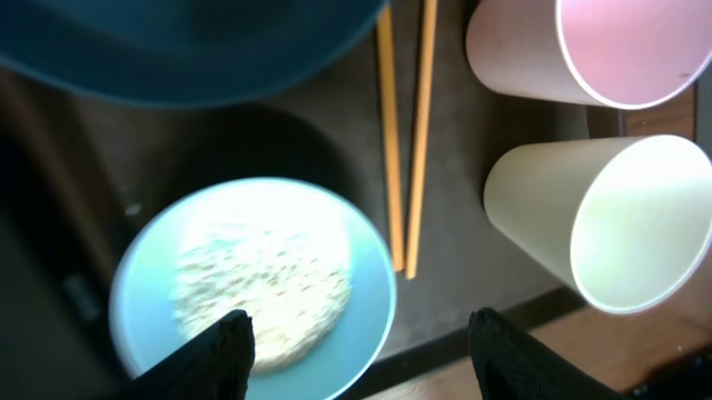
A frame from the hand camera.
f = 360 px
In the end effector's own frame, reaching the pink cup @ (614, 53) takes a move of 11.9 cm right, 6.1 cm up and 10.8 cm forward.
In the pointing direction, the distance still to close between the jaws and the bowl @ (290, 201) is 9.2 cm.
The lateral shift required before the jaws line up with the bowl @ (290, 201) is 3.3 cm left.
